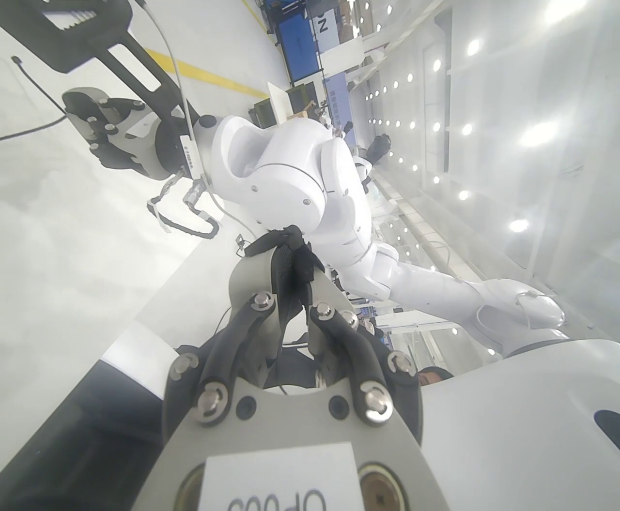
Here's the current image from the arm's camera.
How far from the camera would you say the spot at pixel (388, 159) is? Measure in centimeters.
639.4
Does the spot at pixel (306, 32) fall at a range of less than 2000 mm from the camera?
Nope.
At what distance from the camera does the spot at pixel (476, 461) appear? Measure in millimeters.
229
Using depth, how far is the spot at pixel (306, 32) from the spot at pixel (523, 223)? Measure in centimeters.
537.7
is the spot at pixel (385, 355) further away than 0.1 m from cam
Nope.
